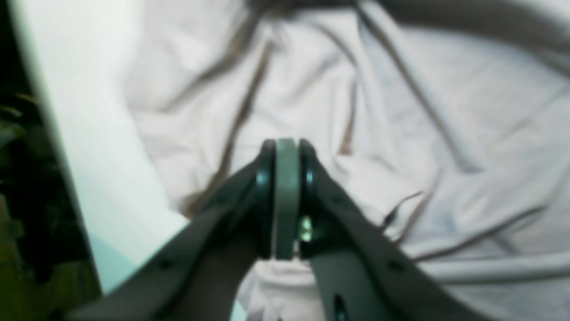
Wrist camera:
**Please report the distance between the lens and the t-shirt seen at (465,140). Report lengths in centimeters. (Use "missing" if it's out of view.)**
It's about 19.7 centimetres away.

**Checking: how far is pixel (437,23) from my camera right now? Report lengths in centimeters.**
That's 19.8 centimetres.

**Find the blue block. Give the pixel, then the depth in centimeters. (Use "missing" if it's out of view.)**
missing

